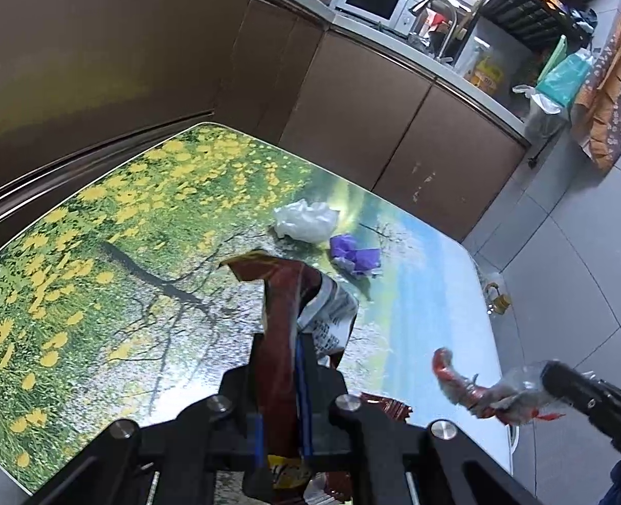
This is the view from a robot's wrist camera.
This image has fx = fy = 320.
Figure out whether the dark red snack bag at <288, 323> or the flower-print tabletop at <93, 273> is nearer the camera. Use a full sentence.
Between the flower-print tabletop at <93, 273> and the dark red snack bag at <288, 323>, the one closer to the camera is the dark red snack bag.

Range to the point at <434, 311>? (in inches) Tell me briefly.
The depth of the point at <434, 311> is 15.4in.

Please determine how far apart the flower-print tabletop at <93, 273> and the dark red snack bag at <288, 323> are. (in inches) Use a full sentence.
The Euclidean distance from the flower-print tabletop at <93, 273> to the dark red snack bag at <288, 323> measures 8.6in.

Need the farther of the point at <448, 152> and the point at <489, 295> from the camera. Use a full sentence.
Ranking the point at <448, 152> and the point at <489, 295> by depth, the farther comes out as the point at <448, 152>.

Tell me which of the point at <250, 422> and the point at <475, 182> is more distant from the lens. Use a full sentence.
Seen from the camera, of the point at <250, 422> and the point at <475, 182> the further one is the point at <475, 182>.

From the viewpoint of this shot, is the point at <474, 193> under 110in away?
Yes

